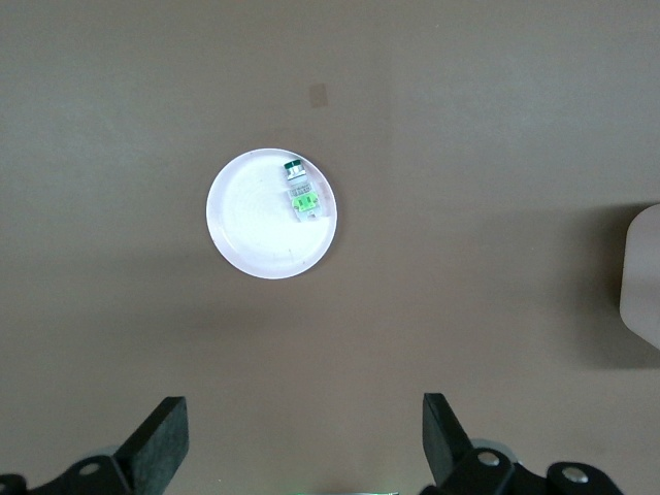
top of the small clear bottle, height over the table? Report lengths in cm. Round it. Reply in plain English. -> It reaches 3 cm.
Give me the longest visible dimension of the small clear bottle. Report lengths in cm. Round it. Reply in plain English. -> Estimated 9 cm.
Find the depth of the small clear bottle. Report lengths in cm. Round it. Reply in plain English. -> Roughly 55 cm.
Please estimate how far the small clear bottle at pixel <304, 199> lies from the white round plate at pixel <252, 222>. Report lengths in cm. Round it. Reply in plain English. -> Roughly 9 cm in a straight line.
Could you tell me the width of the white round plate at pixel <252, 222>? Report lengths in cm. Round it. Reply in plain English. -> Close to 19 cm.
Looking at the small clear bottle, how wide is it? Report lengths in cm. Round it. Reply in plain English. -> Around 4 cm, I'd say.
